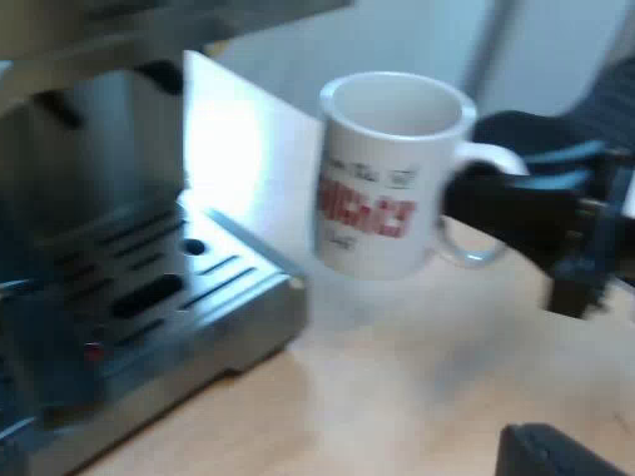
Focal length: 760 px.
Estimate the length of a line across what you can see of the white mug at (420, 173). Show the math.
True size ~ 10.9 cm
Edge pixels: (416, 268), (426, 77)
Size in the image = sqrt((426 - 416)**2 + (268 - 77)**2) = 191 px
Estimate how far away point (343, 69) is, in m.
1.503
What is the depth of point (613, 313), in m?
0.607
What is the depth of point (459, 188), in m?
0.402
